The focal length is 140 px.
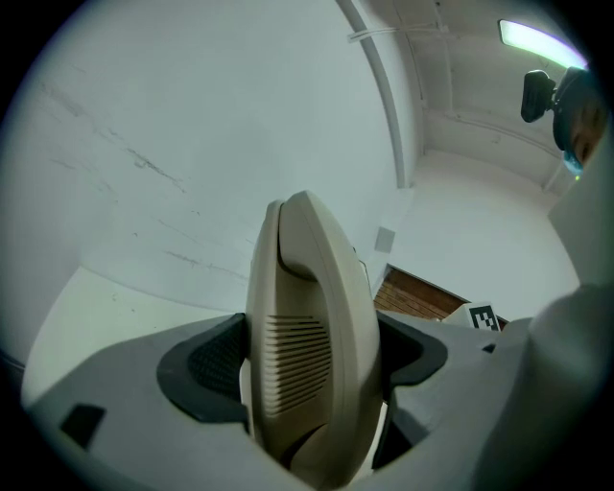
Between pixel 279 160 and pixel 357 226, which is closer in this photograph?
pixel 279 160

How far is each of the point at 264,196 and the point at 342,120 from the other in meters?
0.48

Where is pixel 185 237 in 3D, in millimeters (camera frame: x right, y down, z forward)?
(-304, -19, 297)

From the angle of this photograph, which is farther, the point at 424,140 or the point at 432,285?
the point at 424,140

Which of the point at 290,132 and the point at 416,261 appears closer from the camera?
the point at 290,132

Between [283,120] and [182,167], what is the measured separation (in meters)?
0.30

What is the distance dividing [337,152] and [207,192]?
1.673 ft

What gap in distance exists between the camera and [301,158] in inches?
17.53

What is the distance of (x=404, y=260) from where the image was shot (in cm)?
113.3

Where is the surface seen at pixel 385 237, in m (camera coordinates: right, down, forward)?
(0.673, -0.065, 1.183)

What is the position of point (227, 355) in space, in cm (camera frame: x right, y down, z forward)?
(-5.1, 7.1, 7.2)

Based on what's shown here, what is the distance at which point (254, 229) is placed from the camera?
42.8cm

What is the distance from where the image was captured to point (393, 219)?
3.868 feet

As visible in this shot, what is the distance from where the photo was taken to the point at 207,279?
37.0cm

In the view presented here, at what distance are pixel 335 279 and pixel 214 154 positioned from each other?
1.273 ft

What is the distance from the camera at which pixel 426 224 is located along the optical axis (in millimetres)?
1129

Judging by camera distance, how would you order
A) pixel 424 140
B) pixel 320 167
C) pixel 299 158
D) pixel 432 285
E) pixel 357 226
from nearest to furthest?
1. pixel 299 158
2. pixel 320 167
3. pixel 357 226
4. pixel 432 285
5. pixel 424 140

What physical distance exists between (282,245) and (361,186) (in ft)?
2.65

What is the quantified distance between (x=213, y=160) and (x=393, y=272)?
154.8cm

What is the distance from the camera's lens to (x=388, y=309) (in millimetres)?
1187

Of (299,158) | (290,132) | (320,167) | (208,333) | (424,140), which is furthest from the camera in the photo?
(424,140)

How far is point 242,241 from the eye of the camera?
0.41 meters

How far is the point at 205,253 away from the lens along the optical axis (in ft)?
1.14
